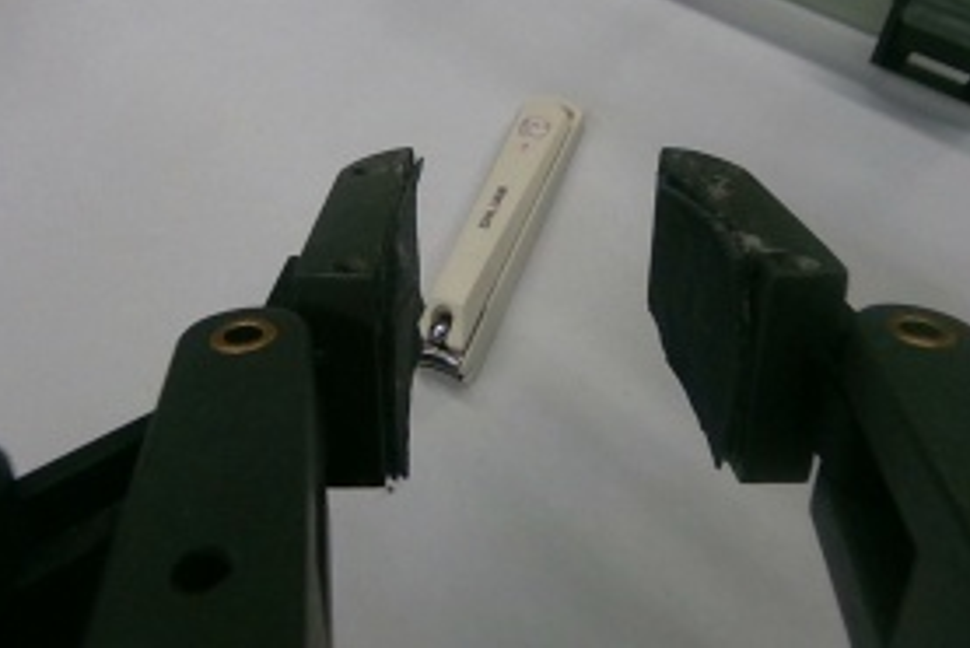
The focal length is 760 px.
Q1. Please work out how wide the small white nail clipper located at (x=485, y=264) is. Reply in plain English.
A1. It measures about 15 mm.

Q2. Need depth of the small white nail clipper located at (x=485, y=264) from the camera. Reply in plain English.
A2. The camera is 161 mm from the small white nail clipper located at (x=485, y=264).

